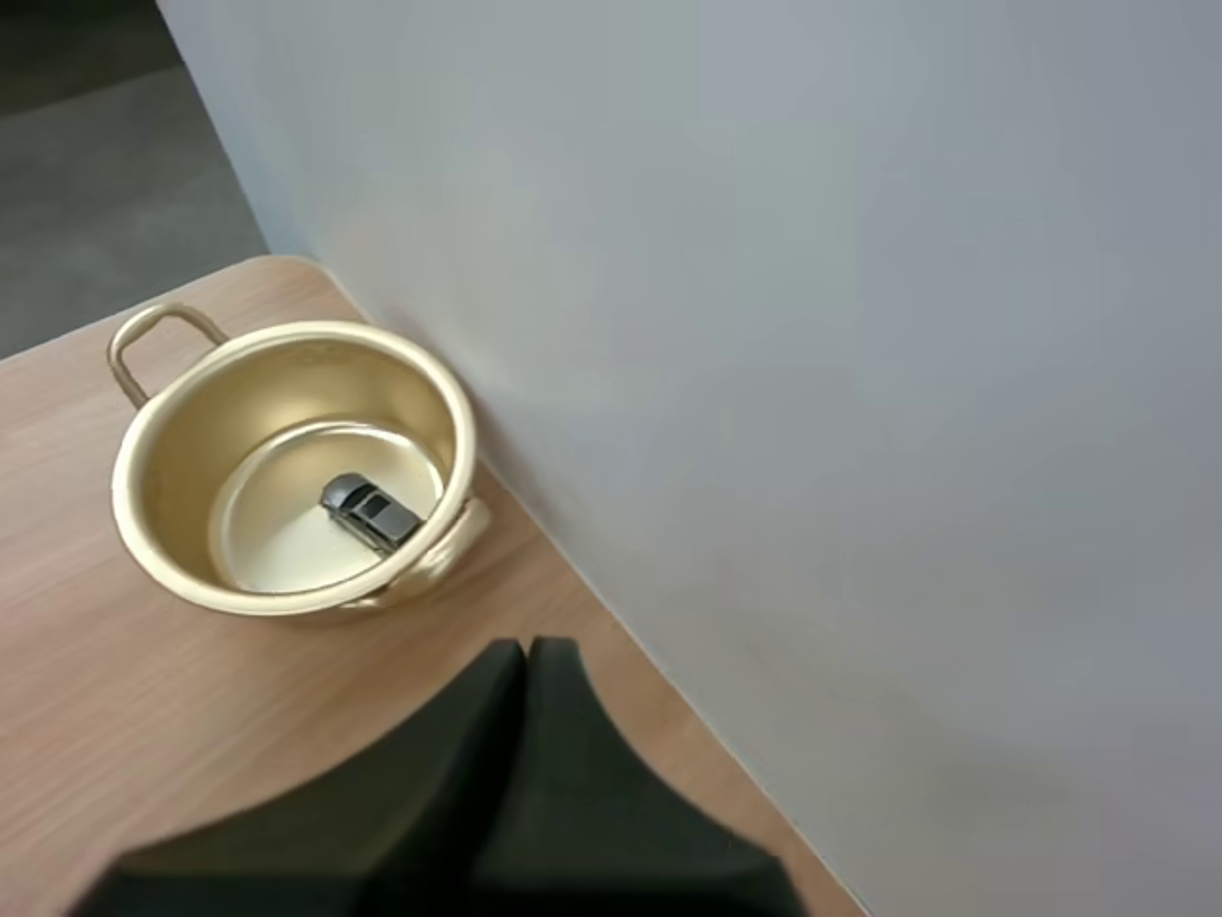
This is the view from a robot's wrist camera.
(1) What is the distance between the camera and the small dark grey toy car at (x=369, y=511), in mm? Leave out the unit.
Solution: 378
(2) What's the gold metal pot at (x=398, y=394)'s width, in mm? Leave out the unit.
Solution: 164
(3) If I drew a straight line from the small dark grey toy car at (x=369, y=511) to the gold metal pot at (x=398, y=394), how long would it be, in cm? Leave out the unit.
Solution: 6.7
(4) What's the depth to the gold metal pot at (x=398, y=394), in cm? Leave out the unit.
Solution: 40.2
